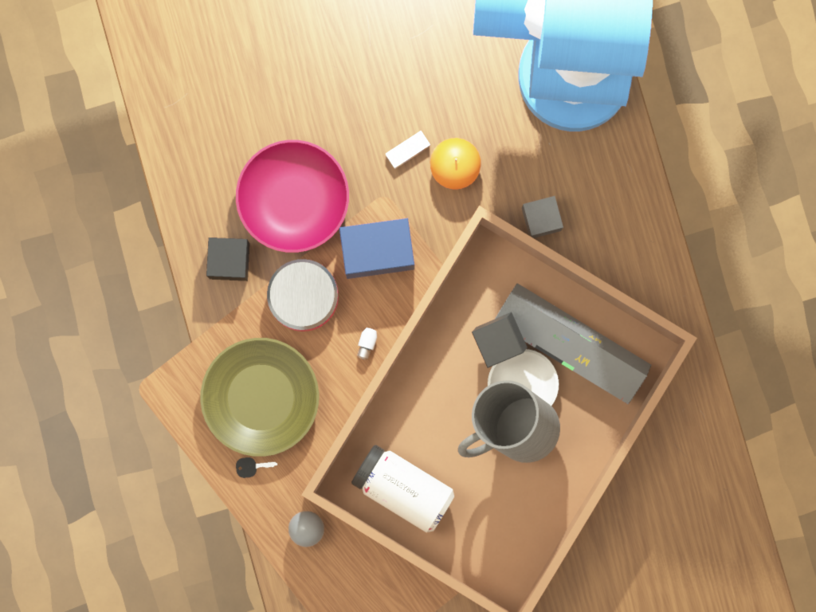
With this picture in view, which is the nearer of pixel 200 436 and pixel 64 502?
pixel 200 436

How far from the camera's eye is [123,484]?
3.70m

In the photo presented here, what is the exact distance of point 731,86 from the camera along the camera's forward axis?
374.8 cm

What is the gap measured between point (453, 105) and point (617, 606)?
63.7 cm

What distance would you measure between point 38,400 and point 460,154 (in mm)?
1222

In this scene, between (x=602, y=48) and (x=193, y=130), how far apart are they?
0.59 meters

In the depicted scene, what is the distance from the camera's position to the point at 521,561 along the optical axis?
2.75 meters

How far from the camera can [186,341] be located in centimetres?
371.5

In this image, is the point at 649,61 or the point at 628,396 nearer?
the point at 628,396

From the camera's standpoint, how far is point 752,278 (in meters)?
3.72

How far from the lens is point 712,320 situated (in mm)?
3717

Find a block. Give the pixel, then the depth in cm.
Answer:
(377, 248), 272.2 cm

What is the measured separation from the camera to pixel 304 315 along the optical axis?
2740 mm

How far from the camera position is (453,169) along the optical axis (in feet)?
8.97

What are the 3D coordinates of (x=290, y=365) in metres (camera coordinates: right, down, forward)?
(-0.141, 0.071, 2.758)

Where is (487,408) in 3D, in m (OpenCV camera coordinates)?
(0.093, 0.120, 2.686)

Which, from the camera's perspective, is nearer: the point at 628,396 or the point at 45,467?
the point at 628,396

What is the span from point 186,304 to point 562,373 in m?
0.46
